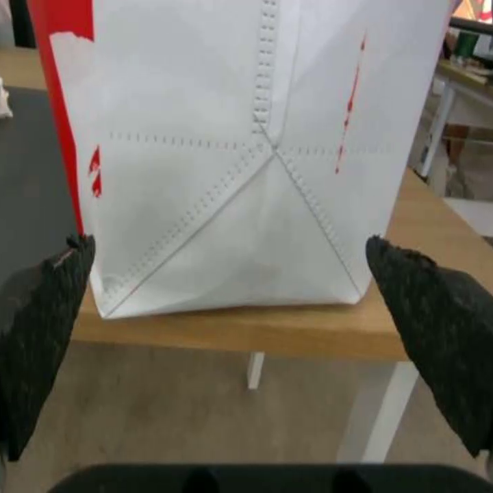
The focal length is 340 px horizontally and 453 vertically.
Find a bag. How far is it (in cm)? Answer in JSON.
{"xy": [235, 134], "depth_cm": 19.2}
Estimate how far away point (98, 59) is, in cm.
17.5
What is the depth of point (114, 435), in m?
0.993
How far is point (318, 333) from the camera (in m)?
0.260
